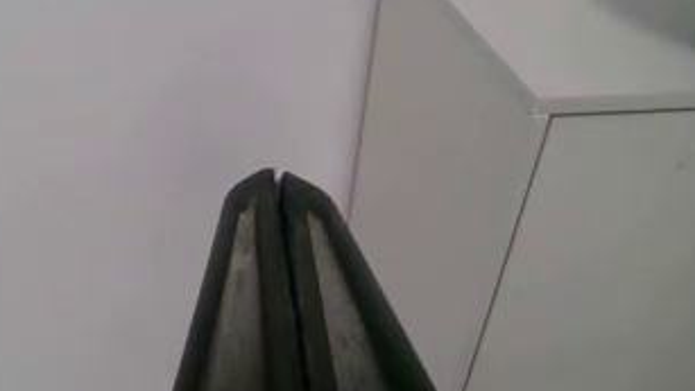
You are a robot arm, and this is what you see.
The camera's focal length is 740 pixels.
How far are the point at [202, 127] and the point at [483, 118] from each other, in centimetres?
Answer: 30.8 cm.
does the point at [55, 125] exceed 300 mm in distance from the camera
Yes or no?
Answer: Yes.
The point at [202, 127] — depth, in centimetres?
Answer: 67.7 cm.
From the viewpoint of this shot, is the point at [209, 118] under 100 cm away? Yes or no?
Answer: Yes.
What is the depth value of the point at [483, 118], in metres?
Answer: 0.456 m.
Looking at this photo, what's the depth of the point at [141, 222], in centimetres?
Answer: 71.6 cm.
